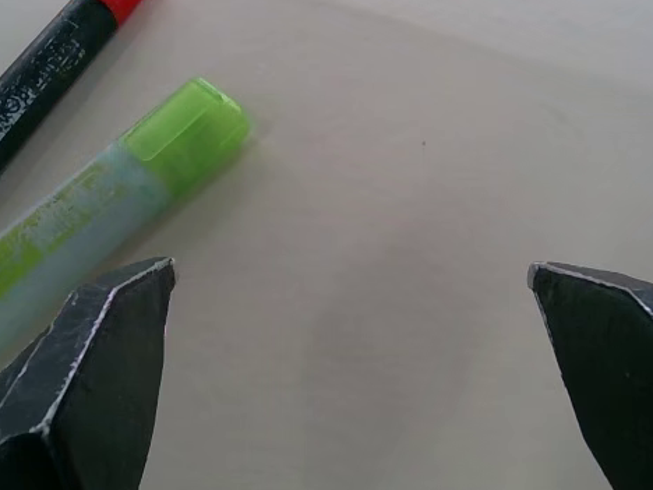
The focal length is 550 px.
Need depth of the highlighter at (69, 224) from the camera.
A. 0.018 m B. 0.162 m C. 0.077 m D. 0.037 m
B. 0.162 m

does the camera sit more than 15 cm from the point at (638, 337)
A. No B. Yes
A. No

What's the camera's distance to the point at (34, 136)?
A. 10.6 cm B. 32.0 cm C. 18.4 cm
C. 18.4 cm

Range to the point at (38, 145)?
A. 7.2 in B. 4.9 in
A. 7.2 in

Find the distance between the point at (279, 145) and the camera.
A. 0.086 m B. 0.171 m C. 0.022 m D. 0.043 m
B. 0.171 m

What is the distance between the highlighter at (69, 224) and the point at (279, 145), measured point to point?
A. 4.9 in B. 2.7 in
B. 2.7 in

